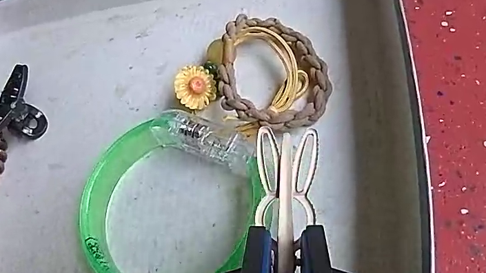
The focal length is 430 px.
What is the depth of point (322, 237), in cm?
10.9
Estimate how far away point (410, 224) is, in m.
0.122
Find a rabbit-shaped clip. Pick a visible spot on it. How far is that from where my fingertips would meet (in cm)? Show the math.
Where the fingertips would meet: pixel (284, 250), depth ≈ 12.9 cm
Rabbit-shaped clip: pixel (287, 174), depth ≈ 14.8 cm
Forward = object depth - fingertip depth = 14.8 - 12.9 = 1.9 cm
Right of the fingertips ≈ 0.1 cm
Down from the fingertips ≈ -2.2 cm
Distance = sqrt(forward^2 + right^2 + down^2) = sqrt(1.9^2 + 0.1^2 + (-2.2)^2) = 2.9 cm
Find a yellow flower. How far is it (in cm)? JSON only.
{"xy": [195, 87], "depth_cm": 17.3}
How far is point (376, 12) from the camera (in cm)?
19.2
